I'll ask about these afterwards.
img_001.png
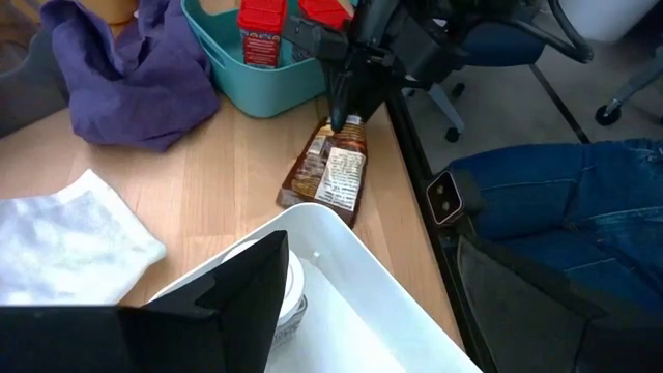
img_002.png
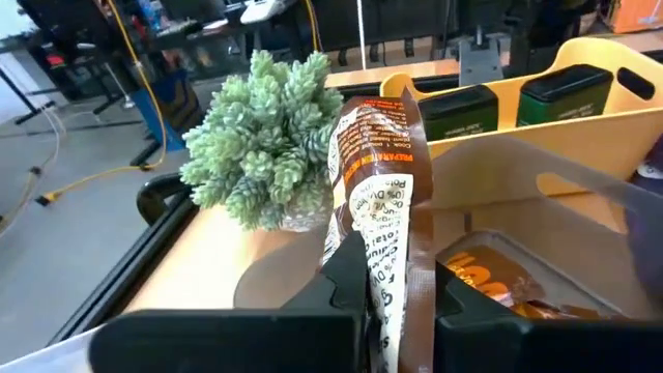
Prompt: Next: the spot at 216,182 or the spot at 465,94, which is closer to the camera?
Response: Going with the spot at 216,182.

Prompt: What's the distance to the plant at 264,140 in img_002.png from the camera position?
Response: Maybe 234 mm.

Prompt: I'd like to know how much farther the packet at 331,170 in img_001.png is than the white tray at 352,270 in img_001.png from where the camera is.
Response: I'd say 97 mm.

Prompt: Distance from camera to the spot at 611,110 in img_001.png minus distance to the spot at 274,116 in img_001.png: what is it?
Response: Approximately 1489 mm.

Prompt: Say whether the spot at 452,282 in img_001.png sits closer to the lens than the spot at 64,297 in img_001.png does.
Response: no

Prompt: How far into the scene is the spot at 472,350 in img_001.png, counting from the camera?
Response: It's 291 mm away.

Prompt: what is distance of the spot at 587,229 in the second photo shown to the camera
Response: The depth is 252 mm.

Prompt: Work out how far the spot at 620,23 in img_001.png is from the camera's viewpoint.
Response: I'd estimate 2383 mm.

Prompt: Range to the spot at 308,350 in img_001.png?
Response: Roughly 262 mm from the viewpoint.

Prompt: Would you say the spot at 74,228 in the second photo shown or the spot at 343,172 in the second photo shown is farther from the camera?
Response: It would be the spot at 74,228 in the second photo shown.

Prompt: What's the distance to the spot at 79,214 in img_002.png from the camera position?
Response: That's 2295 mm.

